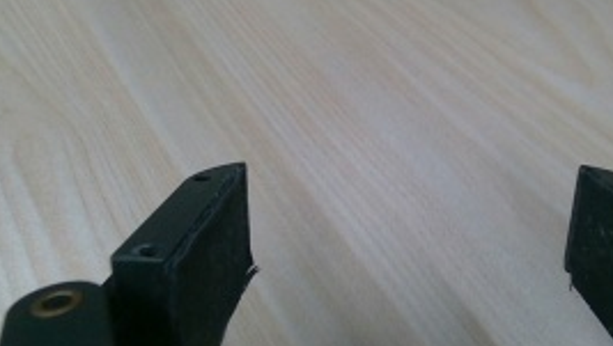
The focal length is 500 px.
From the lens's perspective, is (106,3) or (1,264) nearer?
(1,264)

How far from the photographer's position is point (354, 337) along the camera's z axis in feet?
0.421

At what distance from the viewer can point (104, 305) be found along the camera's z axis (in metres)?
0.065

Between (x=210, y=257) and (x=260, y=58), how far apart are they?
111 millimetres

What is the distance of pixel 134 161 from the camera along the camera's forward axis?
160 millimetres

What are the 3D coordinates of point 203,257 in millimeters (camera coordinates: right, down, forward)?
(-15, 13, 77)

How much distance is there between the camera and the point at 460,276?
0.133 metres

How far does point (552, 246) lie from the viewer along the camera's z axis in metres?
0.134

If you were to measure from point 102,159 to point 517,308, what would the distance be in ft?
0.426

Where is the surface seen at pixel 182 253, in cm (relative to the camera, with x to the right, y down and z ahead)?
(-1.6, 1.1, 7.0)

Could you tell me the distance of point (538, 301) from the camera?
128 millimetres

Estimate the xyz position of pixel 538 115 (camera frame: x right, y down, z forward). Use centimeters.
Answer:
(7.6, -1.9, 15.6)

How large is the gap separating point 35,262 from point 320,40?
11.3 cm

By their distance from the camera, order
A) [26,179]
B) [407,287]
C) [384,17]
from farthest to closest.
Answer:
[384,17], [26,179], [407,287]

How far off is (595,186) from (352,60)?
0.347 feet

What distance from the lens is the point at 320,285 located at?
0.136 metres

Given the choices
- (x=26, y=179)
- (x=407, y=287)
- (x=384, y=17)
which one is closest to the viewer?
(x=407, y=287)

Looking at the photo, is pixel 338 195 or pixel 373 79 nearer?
pixel 338 195

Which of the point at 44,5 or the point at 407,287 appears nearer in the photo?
the point at 407,287

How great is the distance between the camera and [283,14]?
0.613 ft

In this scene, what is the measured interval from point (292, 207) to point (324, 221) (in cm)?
1.1

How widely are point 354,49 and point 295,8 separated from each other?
0.100 feet

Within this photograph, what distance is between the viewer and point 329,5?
188 mm
